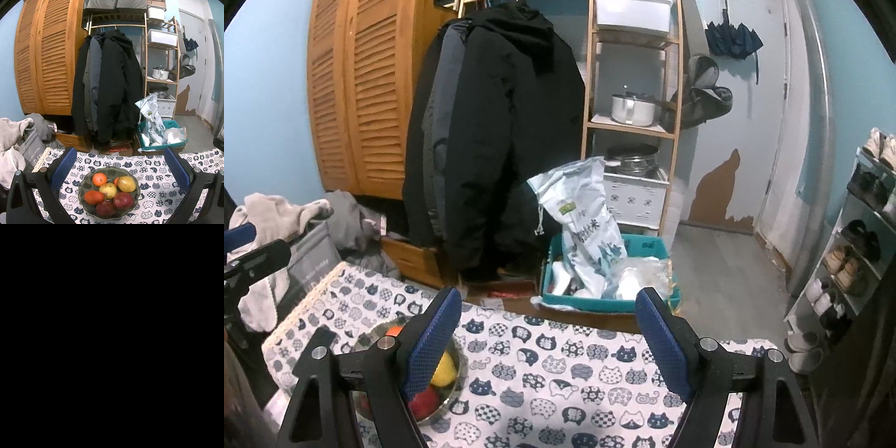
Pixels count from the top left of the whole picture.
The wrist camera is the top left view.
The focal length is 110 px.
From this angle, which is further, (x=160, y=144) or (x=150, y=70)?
(x=150, y=70)

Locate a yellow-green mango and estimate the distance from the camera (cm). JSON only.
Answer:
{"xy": [126, 184], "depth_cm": 31.2}

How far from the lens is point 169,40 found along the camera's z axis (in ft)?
1.87

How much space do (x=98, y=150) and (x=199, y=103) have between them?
1933 millimetres

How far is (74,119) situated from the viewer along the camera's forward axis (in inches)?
28.15

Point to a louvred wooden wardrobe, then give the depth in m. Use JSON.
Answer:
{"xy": [46, 65], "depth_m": 0.643}

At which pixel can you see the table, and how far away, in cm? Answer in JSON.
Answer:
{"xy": [205, 158], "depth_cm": 39.8}

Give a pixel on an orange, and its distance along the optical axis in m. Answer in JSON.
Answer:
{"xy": [99, 179], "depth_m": 0.362}

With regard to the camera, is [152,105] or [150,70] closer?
[152,105]

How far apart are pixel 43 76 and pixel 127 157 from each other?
0.84m

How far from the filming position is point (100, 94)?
605 mm

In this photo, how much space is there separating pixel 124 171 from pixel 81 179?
0.20 metres

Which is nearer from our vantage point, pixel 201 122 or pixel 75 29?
pixel 75 29

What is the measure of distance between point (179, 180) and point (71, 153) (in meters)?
0.11

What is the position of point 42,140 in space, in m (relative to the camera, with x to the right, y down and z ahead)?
(-0.586, 0.232, 0.721)

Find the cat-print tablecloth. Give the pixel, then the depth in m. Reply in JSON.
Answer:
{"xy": [155, 174], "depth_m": 0.394}

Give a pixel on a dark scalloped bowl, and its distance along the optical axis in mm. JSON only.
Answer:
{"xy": [85, 185], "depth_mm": 372}

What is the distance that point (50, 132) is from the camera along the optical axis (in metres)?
0.79

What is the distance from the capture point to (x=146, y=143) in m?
0.67

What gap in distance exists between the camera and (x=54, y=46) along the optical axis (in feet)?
1.87

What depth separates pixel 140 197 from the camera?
29.9 cm

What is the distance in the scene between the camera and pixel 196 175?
5.0 centimetres

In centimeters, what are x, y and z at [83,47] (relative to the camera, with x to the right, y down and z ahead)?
(-19.8, -42.9, 59.3)
